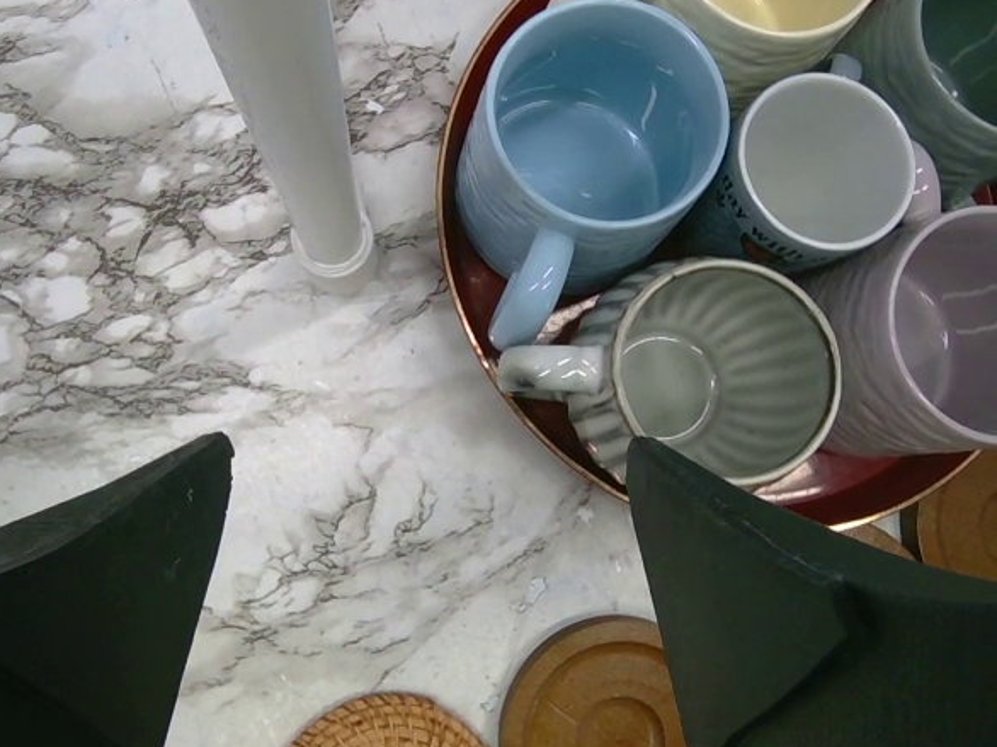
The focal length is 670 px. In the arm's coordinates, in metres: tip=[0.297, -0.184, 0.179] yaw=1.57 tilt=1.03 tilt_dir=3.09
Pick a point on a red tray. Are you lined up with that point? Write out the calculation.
Red tray: pixel (839, 490)
Going straight down, the gripper lands at: (417, 463)
Error right in the picture ≈ 0.203 m
Error up in the picture ≈ -0.014 m
Picture right, in the arm's axes = (cos(yaw), sin(yaw)) = (cos(1.57), sin(1.57)) = (0.001, 1.000)
Picture up, in the arm's axes = (-sin(yaw), cos(yaw)) = (-1.000, 0.001)
Move = error right × picture right + error up × picture up = 0.203 × (0.001, 1.000) + (-0.014) × (-1.000, 0.001) = (0.014, 0.203) m
New position = tip + move = (0.297, -0.184) + (0.014, 0.203) = (0.311, 0.019) m
Length of the move = √(0.014² + 0.203²) = 0.203 m
Lined up (within 0.02 m)? 0.203 ≥ 0.02, so no
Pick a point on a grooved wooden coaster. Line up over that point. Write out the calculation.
Grooved wooden coaster: pixel (591, 703)
Going straight down, the gripper lands at: (417, 463)
Error right in the picture ≈ 0.078 m
Error up in the picture ≈ -0.107 m
Picture right, in the arm's axes = (cos(yaw), sin(yaw)) = (cos(1.57), sin(1.57)) = (0.001, 1.000)
Picture up, in the arm's axes = (-sin(yaw), cos(yaw)) = (-1.000, 0.001)
Move = error right × picture right + error up × picture up = 0.078 × (0.001, 1.000) + (-0.107) × (-1.000, 0.001) = (0.107, 0.078) m
New position = tip + move = (0.297, -0.184) + (0.107, 0.078) = (0.404, -0.106) m
Length of the move = √(0.107² + 0.078²) = 0.132 m
Lined up already (within 0.02 m)? 0.132 ≥ 0.02, so no
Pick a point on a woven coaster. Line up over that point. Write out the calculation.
Woven coaster: pixel (378, 729)
Going straight down, the gripper lands at: (417, 463)
Error right in the picture ≈ -0.017 m
Error up in the picture ≈ -0.116 m
Picture right, in the arm's axes = (cos(yaw), sin(yaw)) = (cos(1.57), sin(1.57)) = (0.001, 1.000)
Picture up, in the arm's axes = (-sin(yaw), cos(yaw)) = (-1.000, 0.001)
Move = error right × picture right + error up × picture up = -0.017 × (0.001, 1.000) + (-0.116) × (-1.000, 0.001) = (0.116, -0.017) m
New position = tip + move = (0.297, -0.184) + (0.116, -0.017) = (0.413, -0.201) m
Length of the move = √(0.116² + (-0.017)²) = 0.117 m
Lined up already (within 0.02 m)? 0.117 ≥ 0.02, so no
